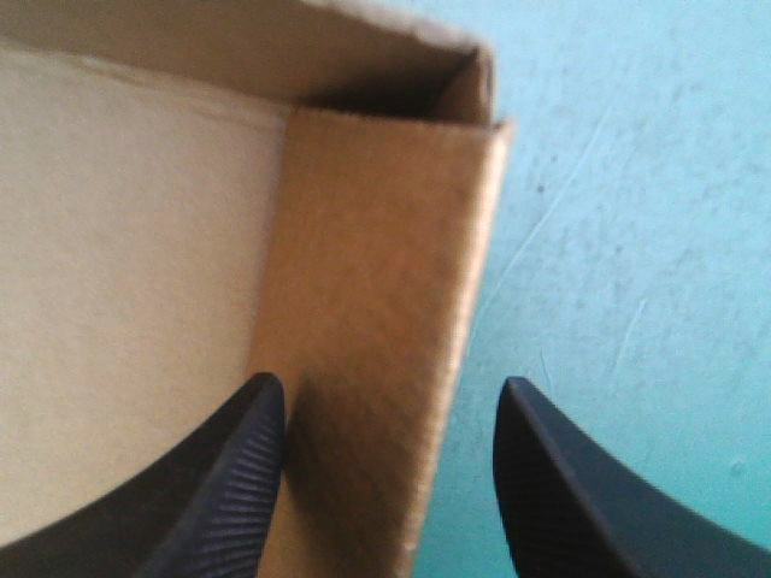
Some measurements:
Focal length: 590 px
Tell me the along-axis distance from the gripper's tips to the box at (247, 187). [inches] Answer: Around 2.5 inches forward.
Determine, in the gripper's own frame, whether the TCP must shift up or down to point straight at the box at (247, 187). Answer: Shift up.
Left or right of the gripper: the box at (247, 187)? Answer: Left.
